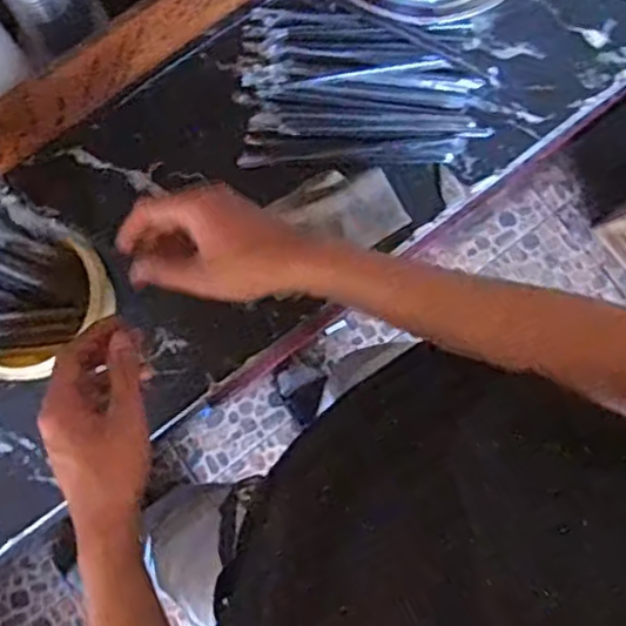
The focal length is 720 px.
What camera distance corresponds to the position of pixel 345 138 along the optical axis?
0.734 metres

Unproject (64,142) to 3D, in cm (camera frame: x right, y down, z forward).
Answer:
(-25.8, -17.6, 70.6)

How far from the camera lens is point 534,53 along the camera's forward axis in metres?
0.752

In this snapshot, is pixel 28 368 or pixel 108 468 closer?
pixel 108 468

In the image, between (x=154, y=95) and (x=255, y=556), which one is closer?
(x=255, y=556)

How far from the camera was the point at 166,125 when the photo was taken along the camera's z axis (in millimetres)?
729

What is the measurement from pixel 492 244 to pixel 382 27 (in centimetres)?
78.0

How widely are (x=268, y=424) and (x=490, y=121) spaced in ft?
2.672

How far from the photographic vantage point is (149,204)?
1.657 feet

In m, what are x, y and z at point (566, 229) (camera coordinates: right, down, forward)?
(0.504, -0.173, 1.465)

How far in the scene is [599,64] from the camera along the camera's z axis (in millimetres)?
762

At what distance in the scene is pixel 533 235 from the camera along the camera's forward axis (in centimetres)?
145.0

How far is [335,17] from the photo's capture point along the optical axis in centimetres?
73.5

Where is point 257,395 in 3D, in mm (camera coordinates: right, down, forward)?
(-108, 150, 1398)

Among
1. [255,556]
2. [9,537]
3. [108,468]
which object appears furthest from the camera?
[9,537]

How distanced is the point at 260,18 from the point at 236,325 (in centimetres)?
33.0

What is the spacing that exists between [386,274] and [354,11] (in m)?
0.387

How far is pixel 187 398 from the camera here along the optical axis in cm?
70.4

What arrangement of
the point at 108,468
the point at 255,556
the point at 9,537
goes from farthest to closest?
the point at 9,537, the point at 255,556, the point at 108,468

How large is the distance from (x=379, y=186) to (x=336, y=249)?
0.762ft

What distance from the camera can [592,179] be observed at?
1.447 meters

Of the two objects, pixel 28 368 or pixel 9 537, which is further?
pixel 9 537

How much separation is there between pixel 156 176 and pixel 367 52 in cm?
25.4
